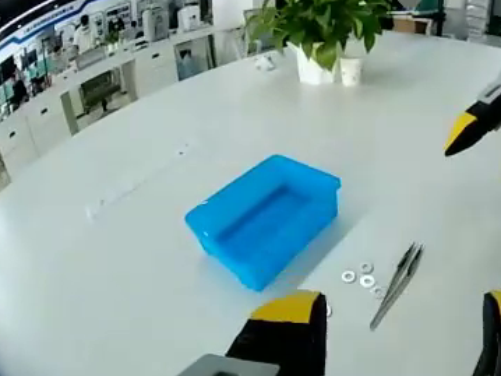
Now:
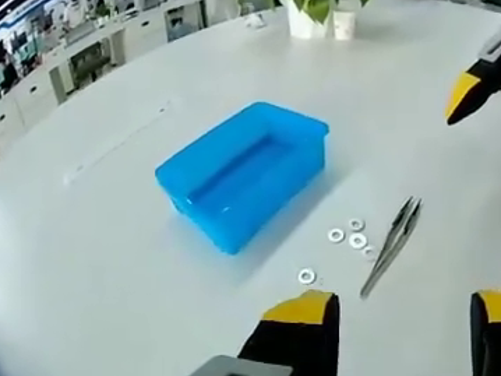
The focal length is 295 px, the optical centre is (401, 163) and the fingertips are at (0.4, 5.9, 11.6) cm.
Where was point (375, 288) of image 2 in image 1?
[382, 321]
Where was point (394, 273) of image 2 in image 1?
[399, 308]
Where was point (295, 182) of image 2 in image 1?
[311, 229]
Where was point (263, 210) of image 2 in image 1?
[284, 254]
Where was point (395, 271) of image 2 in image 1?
[400, 307]
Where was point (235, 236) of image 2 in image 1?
[260, 276]
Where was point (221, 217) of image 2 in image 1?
[246, 258]
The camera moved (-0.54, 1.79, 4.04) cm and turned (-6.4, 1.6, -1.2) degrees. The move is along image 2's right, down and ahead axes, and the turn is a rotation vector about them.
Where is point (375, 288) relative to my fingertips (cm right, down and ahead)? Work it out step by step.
Same point in image 1: (382, 321)
Lens distortion: too large to triangulate
Estimated depth ≈ 22.4 cm
Right of the camera ≈ -2.2 cm
Down from the camera ≈ 10.2 cm
From the fingertips = (right, down, depth) - fingertips = (-2.2, 10.2, 22.4) - (0.4, 5.9, 11.6) = (-2.6, 4.3, 10.8) cm
Between the fingers? no
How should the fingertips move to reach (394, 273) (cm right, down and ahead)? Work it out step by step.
Same point in image 1: (399, 308)
Lens distortion: too large to triangulate
Estimated depth ≈ 23.7 cm
Right of the camera ≈ -0.6 cm
Down from the camera ≈ 9.3 cm
From the fingertips = (right, down, depth) - fingertips = (-0.6, 9.3, 23.7) - (0.4, 5.9, 11.6) = (-1.0, 3.4, 12.1) cm
Between the fingers? no
